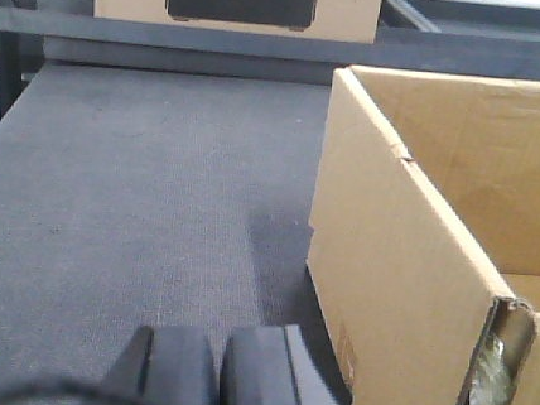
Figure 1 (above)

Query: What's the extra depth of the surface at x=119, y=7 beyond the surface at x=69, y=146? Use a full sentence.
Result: The difference in camera distance, the surface at x=119, y=7 minus the surface at x=69, y=146, is 22.7 cm.
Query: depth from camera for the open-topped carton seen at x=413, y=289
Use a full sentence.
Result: The open-topped carton seen at x=413, y=289 has a depth from the camera of 33.7 cm.
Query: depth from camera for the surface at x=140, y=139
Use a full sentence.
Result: The surface at x=140, y=139 lies at roughly 80.9 cm from the camera.
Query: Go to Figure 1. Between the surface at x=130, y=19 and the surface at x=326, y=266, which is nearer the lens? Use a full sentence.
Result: The surface at x=326, y=266 and the surface at x=130, y=19 differ in depth, and the closer of them is the surface at x=326, y=266.
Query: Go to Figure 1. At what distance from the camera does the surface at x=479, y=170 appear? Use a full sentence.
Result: In camera coordinates, the surface at x=479, y=170 has a depth of 58.2 cm.
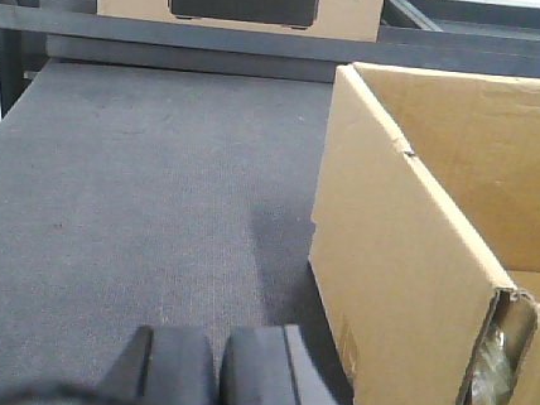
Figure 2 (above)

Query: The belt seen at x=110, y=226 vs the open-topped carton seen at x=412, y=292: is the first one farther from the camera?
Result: yes
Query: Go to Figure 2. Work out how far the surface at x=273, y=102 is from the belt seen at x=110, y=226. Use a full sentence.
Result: The actual distance between the surface at x=273, y=102 and the belt seen at x=110, y=226 is close to 42.6 cm.
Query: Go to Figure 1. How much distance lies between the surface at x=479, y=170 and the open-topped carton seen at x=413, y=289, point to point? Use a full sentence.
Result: Taking depth into account, the surface at x=479, y=170 and the open-topped carton seen at x=413, y=289 are 27.9 cm apart.
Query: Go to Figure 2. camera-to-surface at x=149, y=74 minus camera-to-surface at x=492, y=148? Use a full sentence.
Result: The range offset of the surface at x=149, y=74 beyond the surface at x=492, y=148 is 43.9 cm.
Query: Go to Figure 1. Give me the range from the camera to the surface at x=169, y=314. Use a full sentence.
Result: The camera sees the surface at x=169, y=314 at a depth of 51.5 cm.
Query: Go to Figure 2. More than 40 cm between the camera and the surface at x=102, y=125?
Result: yes
